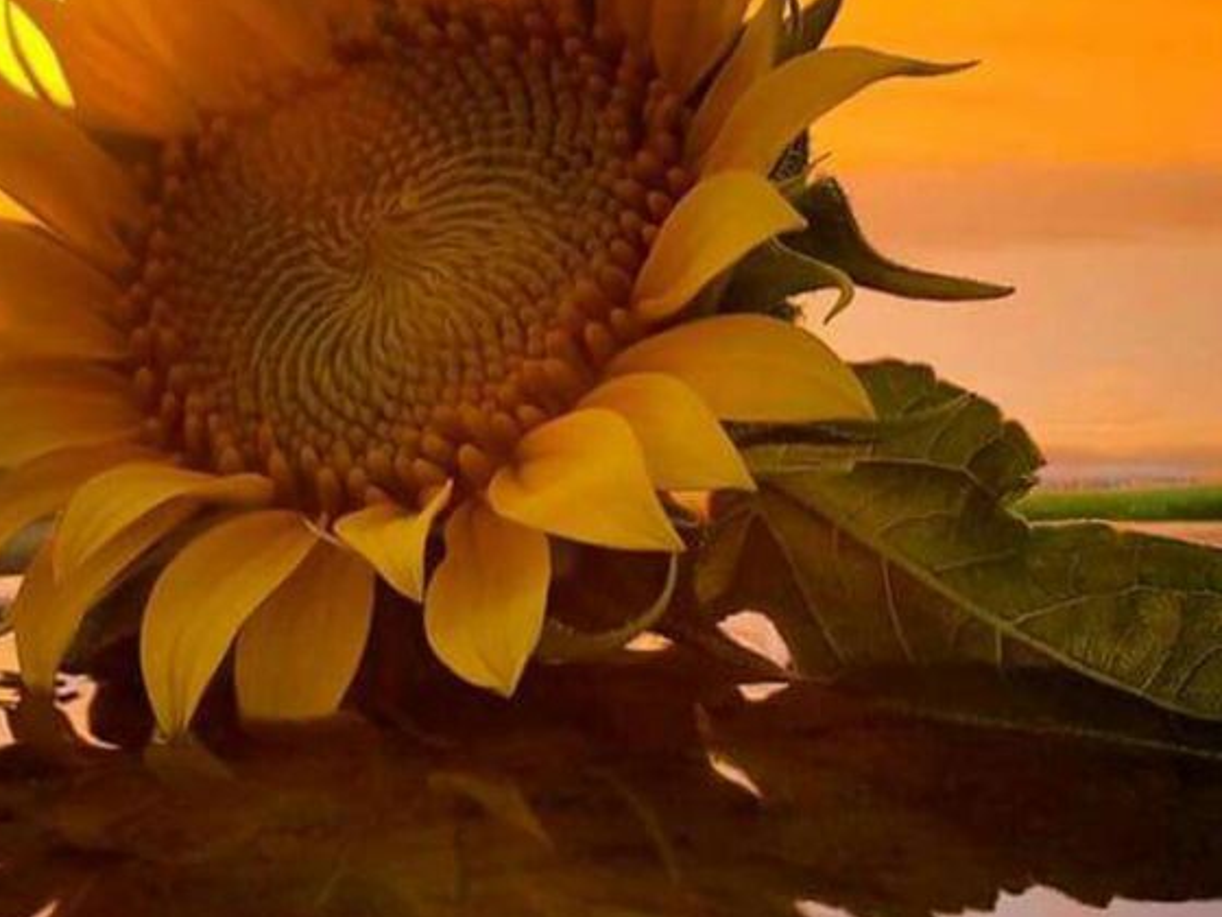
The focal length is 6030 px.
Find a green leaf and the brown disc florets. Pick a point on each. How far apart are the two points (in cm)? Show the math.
Green leaf: pixel (867, 258), depth ≈ 73.8 cm
Brown disc florets: pixel (404, 252), depth ≈ 75.6 cm
Difference in the image plane ≈ 5.7 cm
Depth difference = 75.6 − 73.8 = 1.8 cm
Total distance = √(difference in the image plane² + depth difference²) = √(5.7² + 1.8²) = 6.0 cm
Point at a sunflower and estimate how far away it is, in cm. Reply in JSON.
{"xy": [372, 204], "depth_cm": 76.9}
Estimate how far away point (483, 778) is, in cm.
71.8
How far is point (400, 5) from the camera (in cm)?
78.9
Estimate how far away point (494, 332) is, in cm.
74.2
